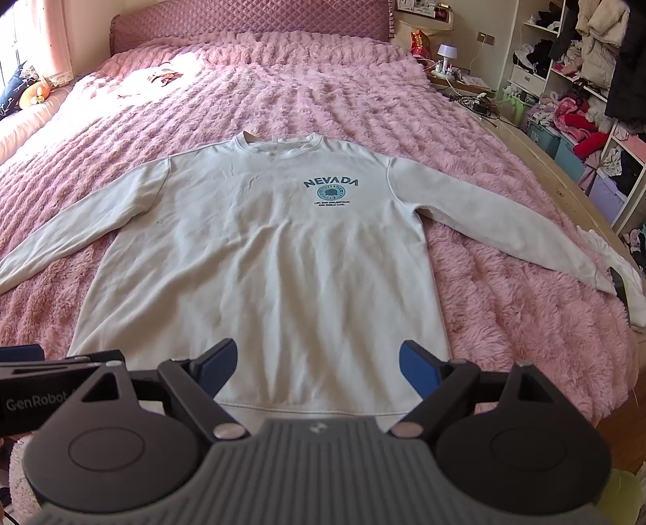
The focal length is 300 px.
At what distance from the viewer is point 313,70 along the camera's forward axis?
1240mm

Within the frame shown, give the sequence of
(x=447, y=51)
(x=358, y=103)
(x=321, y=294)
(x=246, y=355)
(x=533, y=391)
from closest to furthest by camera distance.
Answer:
(x=533, y=391) → (x=246, y=355) → (x=321, y=294) → (x=358, y=103) → (x=447, y=51)

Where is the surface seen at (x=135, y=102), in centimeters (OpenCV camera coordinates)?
(-75.1, -69.5, 93.4)

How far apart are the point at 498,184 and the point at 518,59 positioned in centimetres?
246.4

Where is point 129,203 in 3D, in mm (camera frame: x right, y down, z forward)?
(-332, -120, 448)

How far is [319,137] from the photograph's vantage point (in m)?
0.630

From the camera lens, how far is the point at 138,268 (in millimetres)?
377

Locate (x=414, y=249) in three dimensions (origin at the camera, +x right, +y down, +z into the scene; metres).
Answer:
(0.137, -0.032, 0.419)

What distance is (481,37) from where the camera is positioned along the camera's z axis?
168.1cm

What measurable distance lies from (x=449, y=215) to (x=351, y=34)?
1862 mm

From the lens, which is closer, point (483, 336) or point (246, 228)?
point (483, 336)

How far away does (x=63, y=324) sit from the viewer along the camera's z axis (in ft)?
1.030

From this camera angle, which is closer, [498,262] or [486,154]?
[498,262]

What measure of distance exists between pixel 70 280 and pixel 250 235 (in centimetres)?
31.1

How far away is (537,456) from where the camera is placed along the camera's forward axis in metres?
0.040

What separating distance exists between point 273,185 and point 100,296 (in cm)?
33.6

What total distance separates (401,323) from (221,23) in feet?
7.131

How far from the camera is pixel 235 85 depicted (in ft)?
3.439

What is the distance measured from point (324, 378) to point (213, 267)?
0.659 ft

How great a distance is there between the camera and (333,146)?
62.1 cm

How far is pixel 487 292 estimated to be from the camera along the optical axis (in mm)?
365

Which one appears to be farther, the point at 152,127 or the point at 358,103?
the point at 358,103

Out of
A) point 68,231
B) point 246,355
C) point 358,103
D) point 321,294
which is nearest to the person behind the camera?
point 246,355
